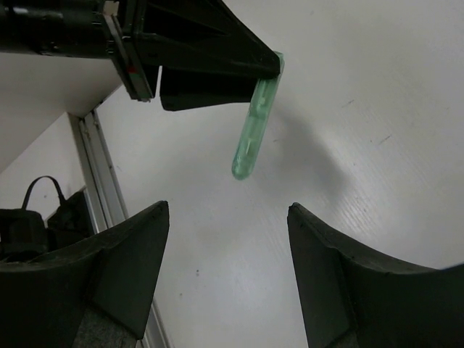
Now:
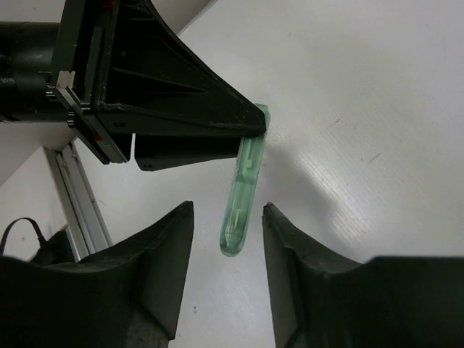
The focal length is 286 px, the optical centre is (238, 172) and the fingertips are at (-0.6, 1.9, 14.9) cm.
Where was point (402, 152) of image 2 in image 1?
[413, 136]
